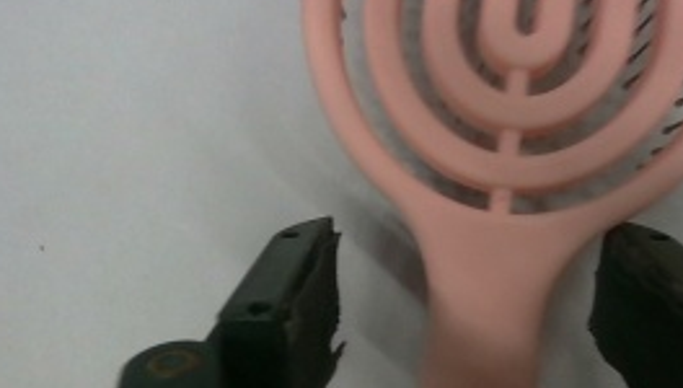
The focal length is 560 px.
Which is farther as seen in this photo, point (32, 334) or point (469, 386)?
point (32, 334)

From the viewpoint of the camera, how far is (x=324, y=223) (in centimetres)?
9.6

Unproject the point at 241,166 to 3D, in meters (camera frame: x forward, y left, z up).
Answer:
(0.128, 0.021, 0.006)

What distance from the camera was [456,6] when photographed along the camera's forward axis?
0.089m

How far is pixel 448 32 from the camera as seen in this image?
0.301 feet

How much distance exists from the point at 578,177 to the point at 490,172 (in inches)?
0.57

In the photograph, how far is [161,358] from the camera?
0.068m

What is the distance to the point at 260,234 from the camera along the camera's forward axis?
12.5 centimetres

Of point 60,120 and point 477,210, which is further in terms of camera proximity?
point 60,120

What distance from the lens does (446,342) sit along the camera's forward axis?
0.307 ft

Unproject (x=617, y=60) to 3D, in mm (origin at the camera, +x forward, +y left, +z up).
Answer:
(88, -45, 22)

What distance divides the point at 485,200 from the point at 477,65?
0.078 ft

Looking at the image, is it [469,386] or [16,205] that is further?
[16,205]

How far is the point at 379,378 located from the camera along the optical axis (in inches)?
4.61

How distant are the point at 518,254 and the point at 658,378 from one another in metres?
0.030

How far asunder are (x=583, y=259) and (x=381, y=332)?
4.5cm

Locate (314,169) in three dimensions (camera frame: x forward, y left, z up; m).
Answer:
(0.125, 0.005, 0.005)

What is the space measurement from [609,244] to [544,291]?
0.015 meters

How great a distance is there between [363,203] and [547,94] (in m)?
0.047

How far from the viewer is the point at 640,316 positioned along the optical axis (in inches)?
2.91

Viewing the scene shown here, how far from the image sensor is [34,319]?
132 millimetres
